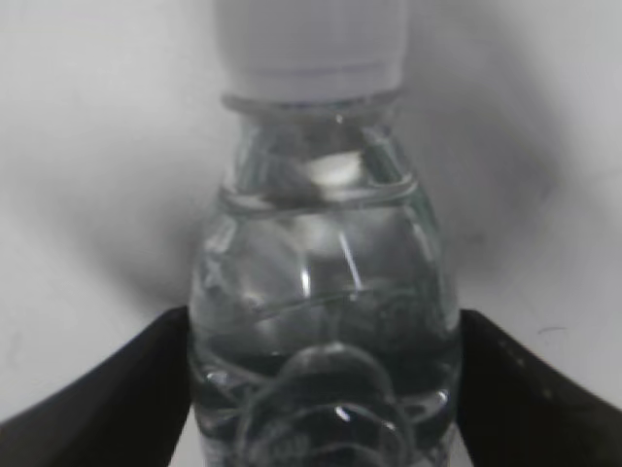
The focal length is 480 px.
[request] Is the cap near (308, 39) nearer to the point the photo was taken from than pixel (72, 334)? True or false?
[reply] true
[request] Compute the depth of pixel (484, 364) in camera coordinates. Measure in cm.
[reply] about 9.9 centimetres
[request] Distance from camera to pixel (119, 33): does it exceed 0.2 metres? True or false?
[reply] false
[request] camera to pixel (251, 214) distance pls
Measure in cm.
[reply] about 12.6 centimetres
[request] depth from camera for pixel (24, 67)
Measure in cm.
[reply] about 11.1 centimetres
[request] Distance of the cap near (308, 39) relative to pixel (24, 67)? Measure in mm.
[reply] about 66 millimetres
